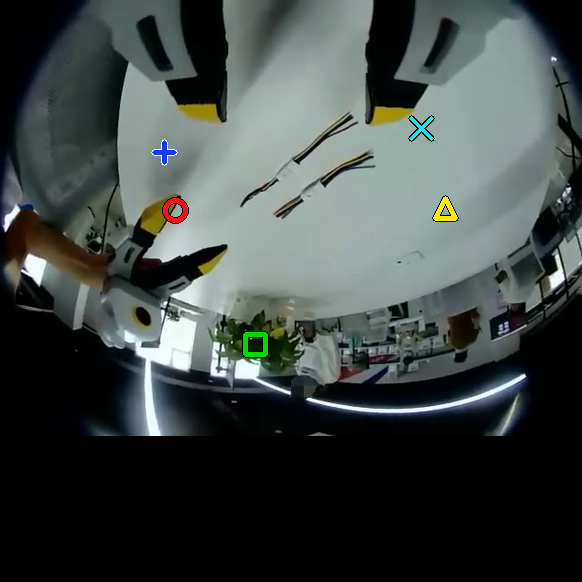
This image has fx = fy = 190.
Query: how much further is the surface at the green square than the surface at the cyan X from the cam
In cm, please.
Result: 41.3
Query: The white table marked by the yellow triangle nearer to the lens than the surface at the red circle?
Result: yes
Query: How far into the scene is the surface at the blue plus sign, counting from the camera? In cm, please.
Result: 19.8
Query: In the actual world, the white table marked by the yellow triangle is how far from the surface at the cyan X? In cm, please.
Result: 16.7
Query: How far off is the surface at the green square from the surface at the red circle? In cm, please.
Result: 56.9
